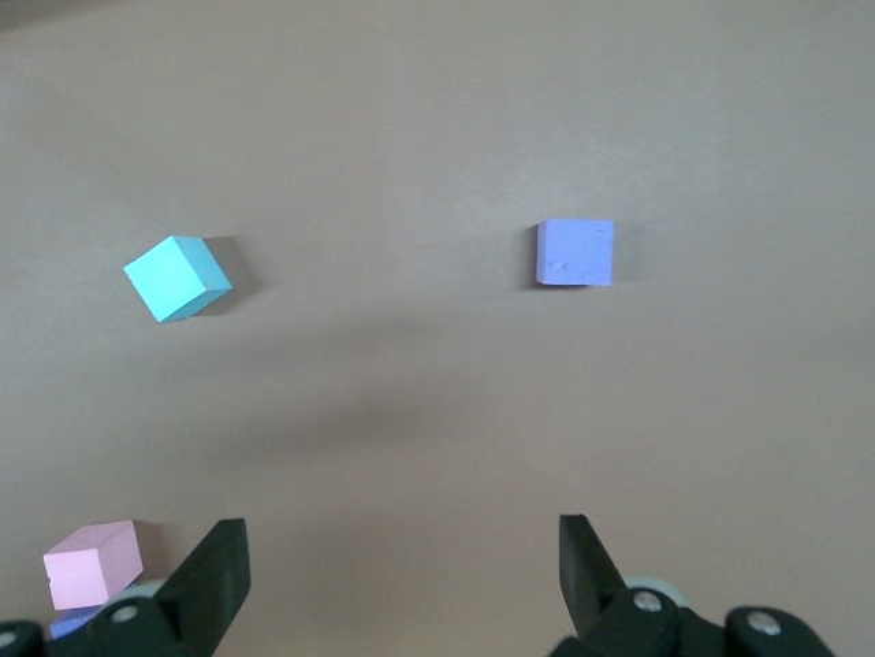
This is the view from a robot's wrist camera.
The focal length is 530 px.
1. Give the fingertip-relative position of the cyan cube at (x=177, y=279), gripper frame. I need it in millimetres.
left 236, then up 68, then forward 348
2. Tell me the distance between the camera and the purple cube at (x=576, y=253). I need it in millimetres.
482
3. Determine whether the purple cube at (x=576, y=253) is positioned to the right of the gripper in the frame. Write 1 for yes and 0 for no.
1
